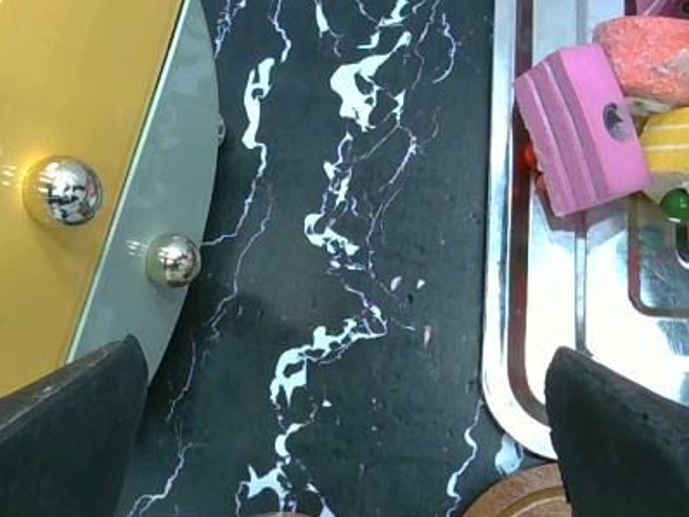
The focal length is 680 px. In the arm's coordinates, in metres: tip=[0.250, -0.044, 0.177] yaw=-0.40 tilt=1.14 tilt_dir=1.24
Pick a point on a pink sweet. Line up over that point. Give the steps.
Pink sweet: at (572, 101)
Going straight down, the gripper lands at: (404, 413)
Error right in the image ~ 0.076 m
Error up in the image ~ 0.121 m
Image right, in the arm's axes = (cos(yaw), sin(yaw)) = (cos(-0.40), sin(-0.40)) = (0.921, -0.389)
Image up, in the arm's axes = (-sin(yaw), cos(yaw)) = (0.389, 0.921)
Move = error right * image right + error up * image up = 0.076 * (0.921, -0.389) + 0.121 * (0.389, 0.921) = (0.117, 0.082) m
Goal = tip + move = (0.250, -0.044) + (0.117, 0.082) = (0.367, 0.038) m
Length of the move = sqrt(0.117**2 + 0.082**2) = 0.143 m
Lined up already (within 0.02 m)? 0.143 >= 0.02, so no
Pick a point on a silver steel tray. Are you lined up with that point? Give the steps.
Silver steel tray: at (598, 282)
Going straight down, the gripper lands at: (404, 413)
Error right in the image ~ 0.089 m
Error up in the image ~ 0.056 m
Image right, in the arm's axes = (cos(yaw), sin(yaw)) = (cos(-0.40), sin(-0.40)) = (0.921, -0.389)
Image up, in the arm's axes = (-sin(yaw), cos(yaw)) = (0.389, 0.921)
Move = error right * image right + error up * image up = 0.089 * (0.921, -0.389) + 0.056 * (0.389, 0.921) = (0.104, 0.017) m
Goal = tip + move = (0.250, -0.044) + (0.104, 0.017) = (0.354, -0.027) m
Length of the move = sqrt(0.104**2 + 0.017**2) = 0.105 m
Lined up (within 0.02 m)? 0.105 >= 0.02, so no
